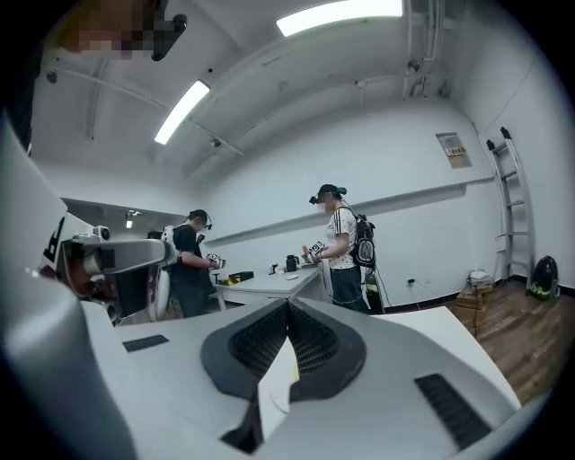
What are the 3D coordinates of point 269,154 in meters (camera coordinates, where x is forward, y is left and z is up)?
(2.217, 0.337, 1.316)

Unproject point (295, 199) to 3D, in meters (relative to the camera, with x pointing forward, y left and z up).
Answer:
(1.998, -0.105, 0.425)

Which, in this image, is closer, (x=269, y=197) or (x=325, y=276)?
(x=325, y=276)

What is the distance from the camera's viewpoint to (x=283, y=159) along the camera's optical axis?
209.4 centimetres

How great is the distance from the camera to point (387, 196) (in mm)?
1463

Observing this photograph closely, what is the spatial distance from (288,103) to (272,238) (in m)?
2.115

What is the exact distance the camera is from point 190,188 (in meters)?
2.826

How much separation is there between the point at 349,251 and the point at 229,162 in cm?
288.6

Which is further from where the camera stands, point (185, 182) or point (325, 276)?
point (185, 182)

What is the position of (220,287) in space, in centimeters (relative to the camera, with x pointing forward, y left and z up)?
(130.8, 72.9, -64.5)

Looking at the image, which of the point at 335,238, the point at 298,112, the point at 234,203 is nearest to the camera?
the point at 335,238

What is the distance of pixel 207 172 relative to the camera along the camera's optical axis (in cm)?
285.7

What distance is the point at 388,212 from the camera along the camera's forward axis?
1505 mm

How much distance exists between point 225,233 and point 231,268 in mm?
737

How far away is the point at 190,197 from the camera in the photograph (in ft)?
9.321

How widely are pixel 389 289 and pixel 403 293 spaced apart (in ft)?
0.734

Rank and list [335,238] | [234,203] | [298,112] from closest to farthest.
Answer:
[335,238]
[298,112]
[234,203]

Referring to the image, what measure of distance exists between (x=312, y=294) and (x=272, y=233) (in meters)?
1.136

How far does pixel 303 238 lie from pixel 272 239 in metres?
0.532

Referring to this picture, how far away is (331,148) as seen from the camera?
1.769 m

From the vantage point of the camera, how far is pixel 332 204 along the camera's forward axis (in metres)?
1.177

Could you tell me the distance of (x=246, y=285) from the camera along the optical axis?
4.199 feet

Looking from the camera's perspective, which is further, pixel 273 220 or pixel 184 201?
pixel 184 201
